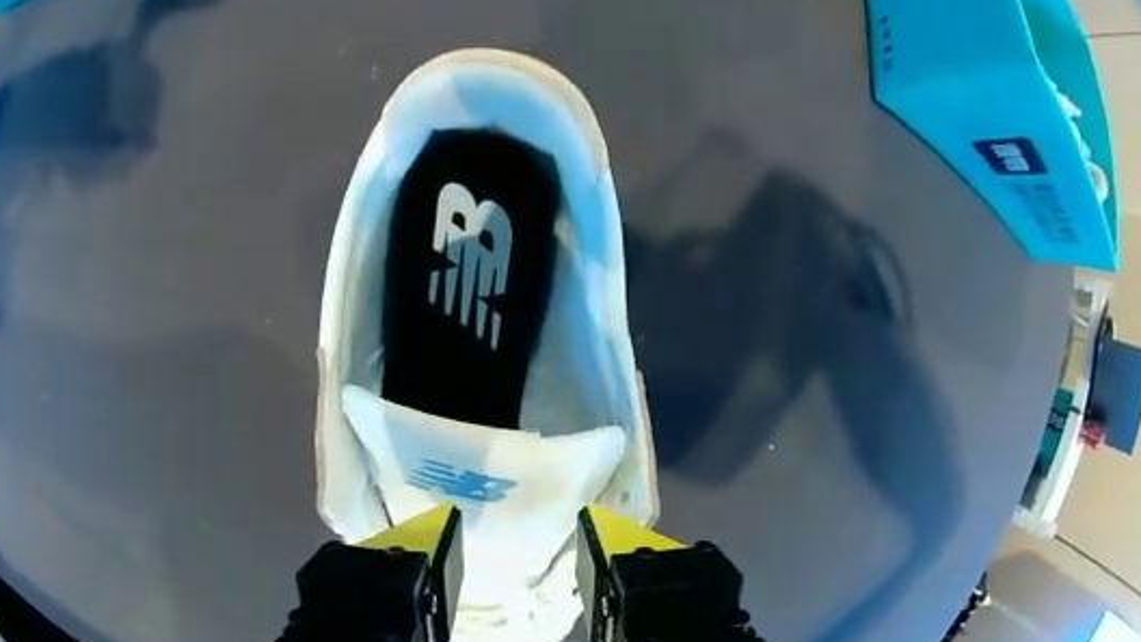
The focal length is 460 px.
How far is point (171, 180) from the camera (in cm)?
17.7
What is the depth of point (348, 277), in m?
0.12
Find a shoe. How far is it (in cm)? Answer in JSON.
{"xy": [478, 379], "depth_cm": 17.2}
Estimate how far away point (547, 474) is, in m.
0.11
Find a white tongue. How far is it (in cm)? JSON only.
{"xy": [411, 446], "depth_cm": 11.1}
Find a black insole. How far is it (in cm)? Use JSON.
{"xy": [470, 266], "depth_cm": 16.2}
